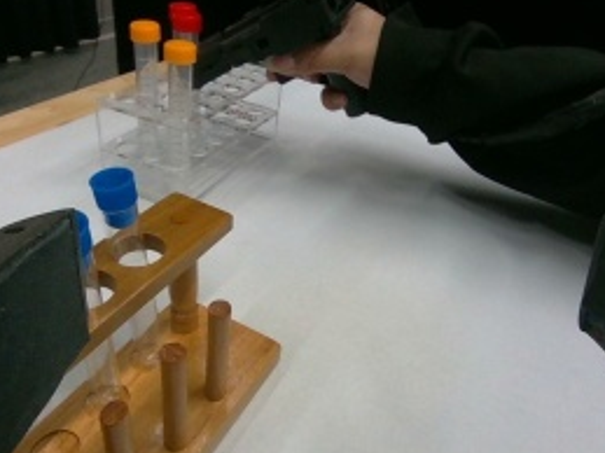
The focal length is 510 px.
The distance from the camera to the point at 269,78 is 410mm.
Straight-line distance, the point at 374,251 to the point at 269,78: 164mm.
Of the point at 260,437 and the point at 374,251, the one with the larger depth is the point at 374,251.
The point at 552,339 lies at roughly 318mm from the camera.
From the lens, the point at 559,57 is about 346mm away.
Of the two, the point at 321,169 and the point at 321,61, the farther is the point at 321,169.
